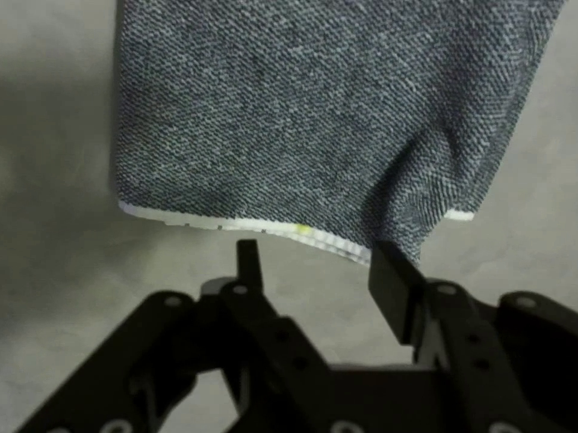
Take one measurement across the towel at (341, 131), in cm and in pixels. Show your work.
Real size: about 28.4 cm
Edge pixels: (116, 131), (512, 131)
Size in the image = 512 - 116 = 396 px
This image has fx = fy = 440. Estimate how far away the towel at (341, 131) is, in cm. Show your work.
Distance from the camera = focal length * real size / size in the image = 440 * 28.4 / 396 = 31.6 cm
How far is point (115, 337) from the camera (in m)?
0.103
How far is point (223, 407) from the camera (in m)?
0.478
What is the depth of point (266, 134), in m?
0.299
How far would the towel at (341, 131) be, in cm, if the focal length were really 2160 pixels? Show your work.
Distance from the camera = focal length * real size / size in the image = 2160 * 28.4 / 396 = 154.9 cm
